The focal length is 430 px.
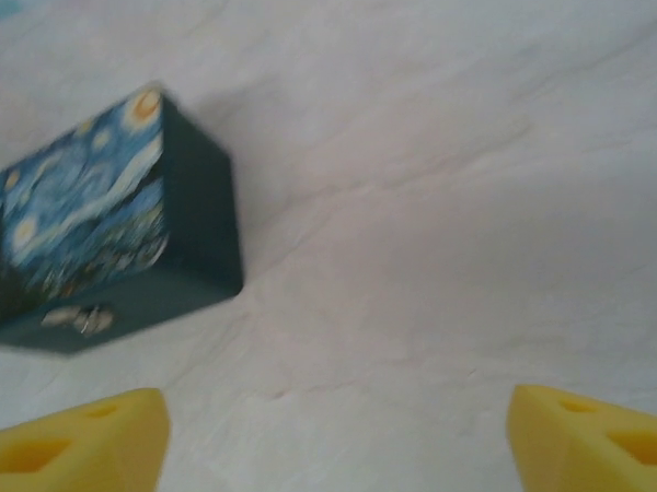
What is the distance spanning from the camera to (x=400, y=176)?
263 mm

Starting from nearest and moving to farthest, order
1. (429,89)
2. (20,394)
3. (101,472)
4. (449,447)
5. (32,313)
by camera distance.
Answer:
(101,472), (449,447), (32,313), (429,89), (20,394)

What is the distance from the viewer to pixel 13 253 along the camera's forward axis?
268 millimetres

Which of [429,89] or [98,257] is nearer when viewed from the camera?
[98,257]

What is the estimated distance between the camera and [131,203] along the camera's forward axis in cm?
23.8

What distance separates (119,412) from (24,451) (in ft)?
0.049

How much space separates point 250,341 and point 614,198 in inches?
8.39

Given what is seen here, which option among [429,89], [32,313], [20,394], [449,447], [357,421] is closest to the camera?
[449,447]

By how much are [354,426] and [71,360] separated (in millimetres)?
228

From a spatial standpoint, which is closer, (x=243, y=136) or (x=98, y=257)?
(x=98, y=257)

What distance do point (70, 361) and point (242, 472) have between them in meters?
0.173

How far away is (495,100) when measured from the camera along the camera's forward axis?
256mm

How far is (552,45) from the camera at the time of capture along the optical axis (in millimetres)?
254

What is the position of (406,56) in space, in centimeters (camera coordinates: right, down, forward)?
(5.4, -13.1, 29.6)

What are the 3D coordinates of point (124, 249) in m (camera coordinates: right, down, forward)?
(-0.108, 0.002, 0.227)

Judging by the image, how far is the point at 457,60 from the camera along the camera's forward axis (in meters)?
0.278

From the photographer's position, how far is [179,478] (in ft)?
0.817

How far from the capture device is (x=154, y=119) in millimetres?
257

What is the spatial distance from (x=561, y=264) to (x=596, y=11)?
0.521 feet

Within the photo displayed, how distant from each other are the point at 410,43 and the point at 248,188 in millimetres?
153

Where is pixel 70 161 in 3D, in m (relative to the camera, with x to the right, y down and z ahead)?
(-0.168, -0.055, 0.279)

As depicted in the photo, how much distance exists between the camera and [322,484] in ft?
0.709

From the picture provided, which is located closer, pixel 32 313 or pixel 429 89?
pixel 32 313
